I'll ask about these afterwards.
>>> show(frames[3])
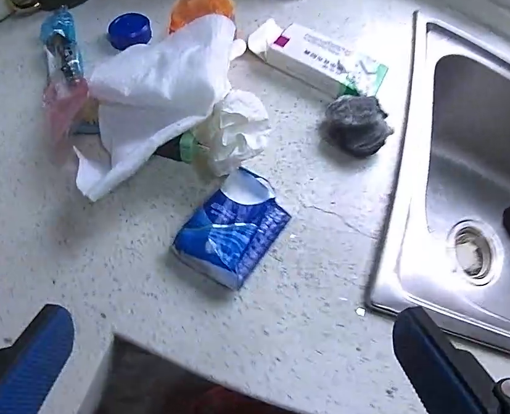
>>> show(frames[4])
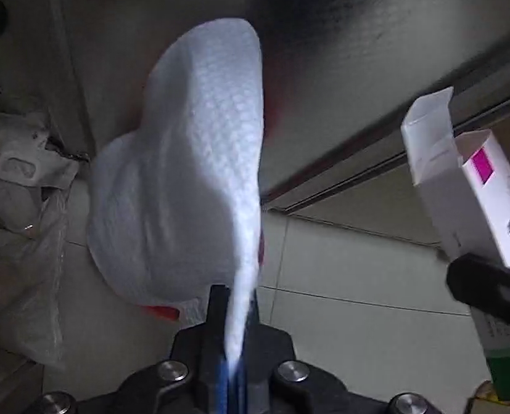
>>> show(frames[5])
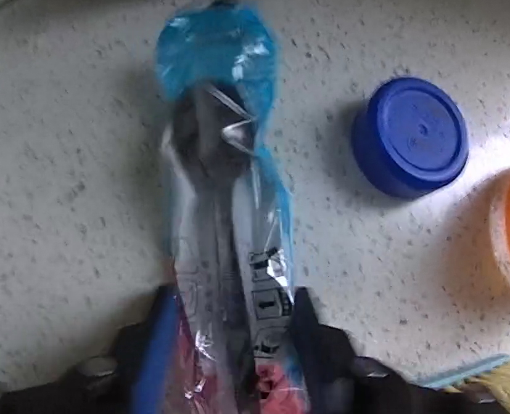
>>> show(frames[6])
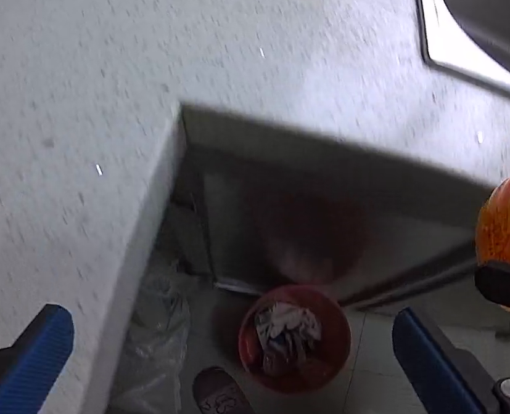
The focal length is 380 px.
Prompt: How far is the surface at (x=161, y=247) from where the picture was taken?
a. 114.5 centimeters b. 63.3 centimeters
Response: b

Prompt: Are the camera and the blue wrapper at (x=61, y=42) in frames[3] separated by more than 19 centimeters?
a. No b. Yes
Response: b

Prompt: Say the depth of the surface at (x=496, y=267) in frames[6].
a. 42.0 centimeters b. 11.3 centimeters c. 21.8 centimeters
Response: b

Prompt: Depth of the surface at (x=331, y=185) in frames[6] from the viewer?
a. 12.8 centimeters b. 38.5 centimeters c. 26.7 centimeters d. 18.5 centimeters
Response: c

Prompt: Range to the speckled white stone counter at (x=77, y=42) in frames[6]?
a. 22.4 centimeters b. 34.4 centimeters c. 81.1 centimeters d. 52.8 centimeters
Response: a

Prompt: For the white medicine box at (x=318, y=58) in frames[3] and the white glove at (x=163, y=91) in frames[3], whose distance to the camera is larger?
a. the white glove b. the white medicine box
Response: b

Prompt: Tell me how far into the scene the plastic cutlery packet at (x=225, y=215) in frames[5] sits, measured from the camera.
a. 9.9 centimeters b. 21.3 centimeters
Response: a

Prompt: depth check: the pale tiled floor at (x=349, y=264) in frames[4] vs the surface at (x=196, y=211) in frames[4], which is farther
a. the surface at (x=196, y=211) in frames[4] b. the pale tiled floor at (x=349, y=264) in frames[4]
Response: b

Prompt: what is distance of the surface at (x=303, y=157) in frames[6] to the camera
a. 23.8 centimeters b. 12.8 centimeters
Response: a

